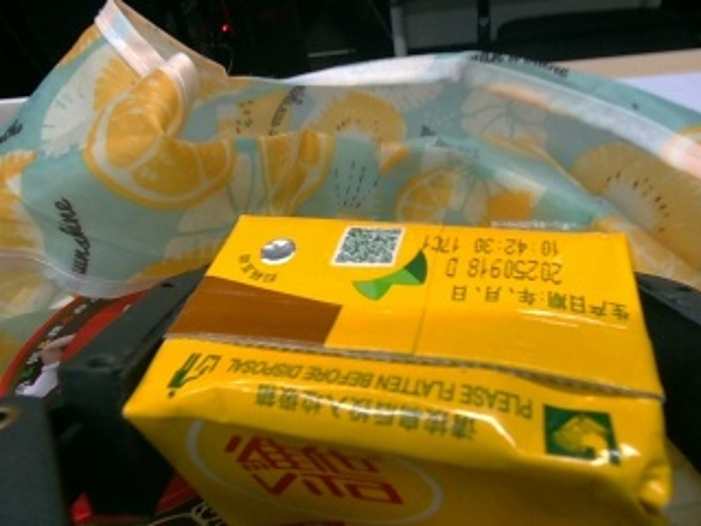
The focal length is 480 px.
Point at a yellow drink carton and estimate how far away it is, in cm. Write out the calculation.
Pixel: (408, 362)
Opposite edges: (154, 361), (660, 386)
Apparent span = sqrt((660 - 154)^2 + (386 - 361)^2) = 507 px
Physical span: about 5.5 cm
Distance from the camera = focal length * physical span / apparent span = 480 * 5.5 / 507 = 5.2 cm
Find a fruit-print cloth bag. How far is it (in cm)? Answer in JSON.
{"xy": [371, 141], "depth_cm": 15.4}
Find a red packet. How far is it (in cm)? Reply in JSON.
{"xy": [47, 356], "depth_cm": 10.8}
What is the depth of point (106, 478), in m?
0.07
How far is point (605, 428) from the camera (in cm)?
4.3
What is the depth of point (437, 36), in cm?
152.1
